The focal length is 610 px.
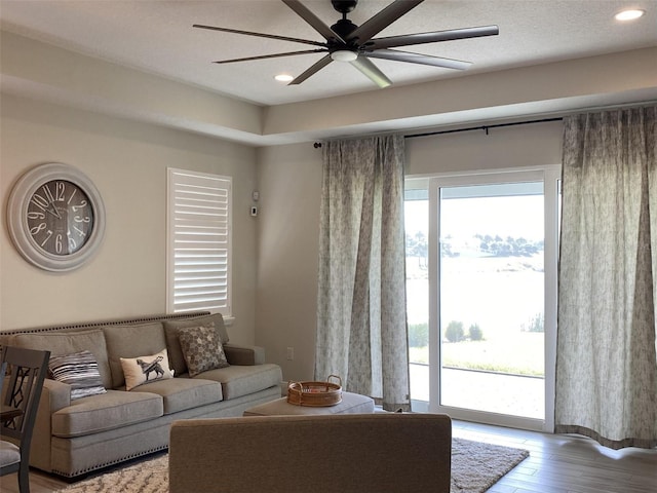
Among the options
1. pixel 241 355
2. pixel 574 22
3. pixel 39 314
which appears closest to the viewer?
pixel 574 22

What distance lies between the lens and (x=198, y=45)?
4230 mm

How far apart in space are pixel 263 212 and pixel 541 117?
3041mm

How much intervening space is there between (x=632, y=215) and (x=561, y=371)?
4.38 feet

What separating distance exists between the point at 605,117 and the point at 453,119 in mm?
1200

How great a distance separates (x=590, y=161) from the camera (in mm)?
4785

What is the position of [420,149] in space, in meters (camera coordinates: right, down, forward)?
(0.85, -0.90, 5.69)

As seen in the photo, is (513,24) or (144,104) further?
(144,104)

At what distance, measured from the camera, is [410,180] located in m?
5.79

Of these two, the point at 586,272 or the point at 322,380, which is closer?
the point at 586,272

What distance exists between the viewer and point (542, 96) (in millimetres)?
4598

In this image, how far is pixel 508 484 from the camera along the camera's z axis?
396 centimetres

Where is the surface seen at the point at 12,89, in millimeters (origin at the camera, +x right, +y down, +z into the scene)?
(-2246, -1114, 4352)

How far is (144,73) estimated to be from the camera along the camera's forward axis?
4887 mm

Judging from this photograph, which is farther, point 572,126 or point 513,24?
point 572,126

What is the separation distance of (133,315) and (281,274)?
1690 mm

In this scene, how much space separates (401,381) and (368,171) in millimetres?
1988

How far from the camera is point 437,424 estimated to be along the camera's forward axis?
2.16 metres

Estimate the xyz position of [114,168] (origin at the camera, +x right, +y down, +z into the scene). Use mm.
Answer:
(-1830, -663, 5230)

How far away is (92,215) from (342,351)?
8.62 feet

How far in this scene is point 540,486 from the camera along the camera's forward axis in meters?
3.92

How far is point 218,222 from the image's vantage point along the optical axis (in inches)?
246

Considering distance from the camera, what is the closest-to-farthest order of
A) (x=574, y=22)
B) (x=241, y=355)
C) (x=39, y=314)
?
1. (x=574, y=22)
2. (x=39, y=314)
3. (x=241, y=355)
